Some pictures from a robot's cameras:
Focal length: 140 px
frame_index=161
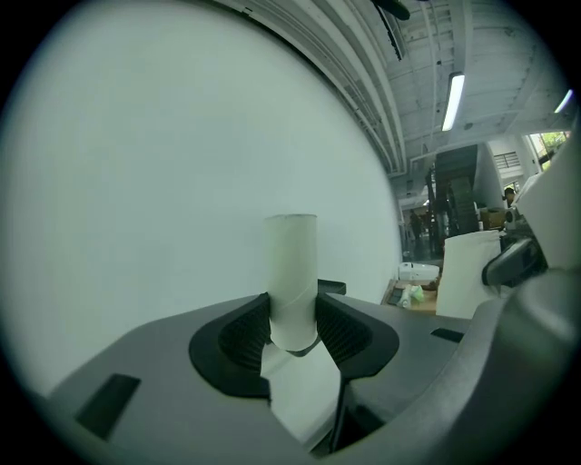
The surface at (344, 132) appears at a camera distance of thirty-three inches.
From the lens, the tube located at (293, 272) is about three inches away.
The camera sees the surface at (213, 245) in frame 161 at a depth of eight inches.
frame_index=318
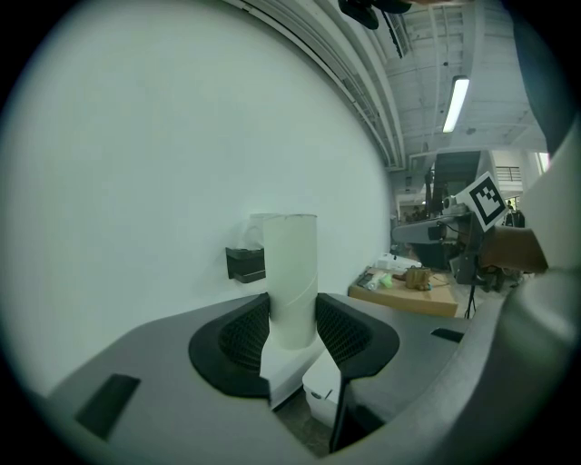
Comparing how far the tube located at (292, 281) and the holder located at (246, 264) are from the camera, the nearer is the tube.
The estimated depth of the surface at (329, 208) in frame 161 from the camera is eighteen inches.
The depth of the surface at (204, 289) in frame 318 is thirteen inches.
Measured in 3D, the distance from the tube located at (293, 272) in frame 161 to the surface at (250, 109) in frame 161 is sixteen inches.
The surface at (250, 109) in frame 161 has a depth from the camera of eleven inches.
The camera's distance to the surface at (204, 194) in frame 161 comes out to eight inches.
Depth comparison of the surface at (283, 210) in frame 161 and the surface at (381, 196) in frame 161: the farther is the surface at (381, 196) in frame 161.
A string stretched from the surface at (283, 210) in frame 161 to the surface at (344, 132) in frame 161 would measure thirty-seven inches.
